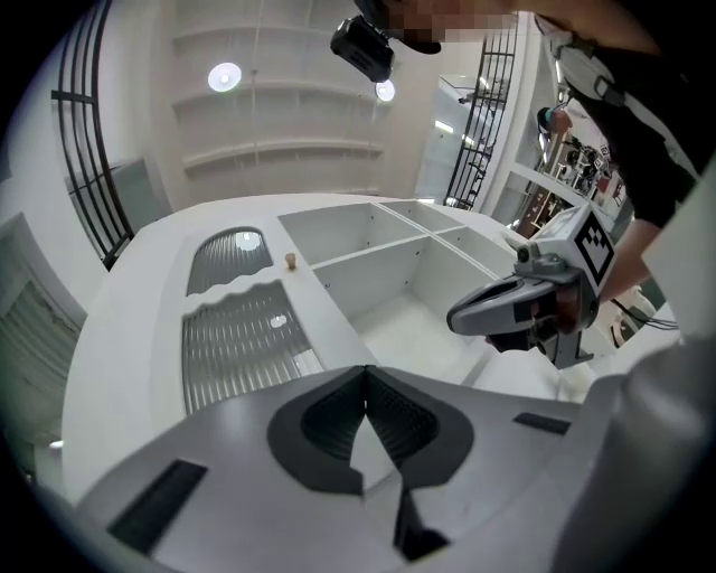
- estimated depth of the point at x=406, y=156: 4146 millimetres
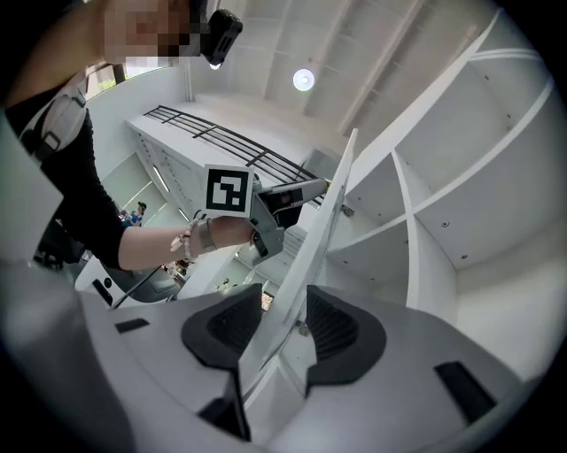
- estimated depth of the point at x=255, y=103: 3319 millimetres
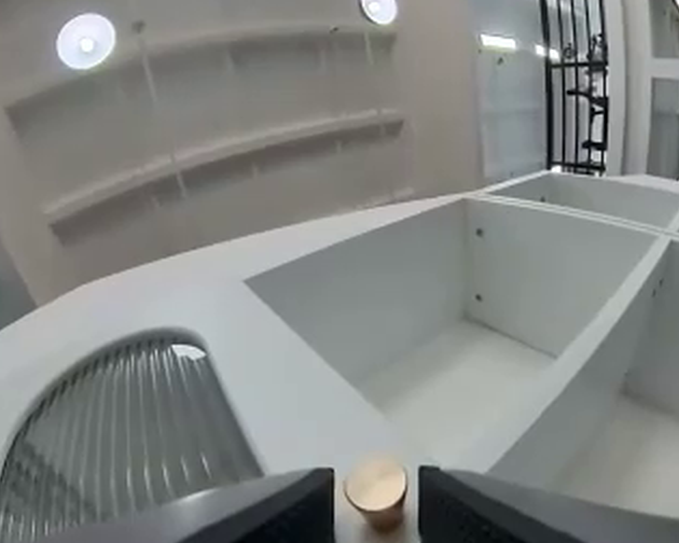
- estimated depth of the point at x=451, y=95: 4535 millimetres
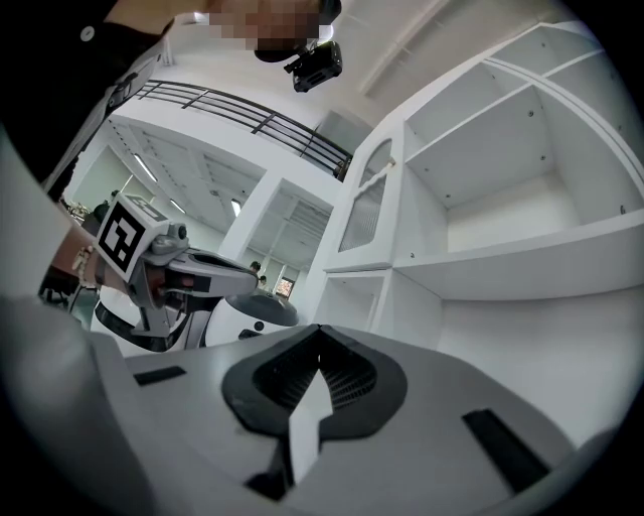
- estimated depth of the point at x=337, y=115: 2810 millimetres
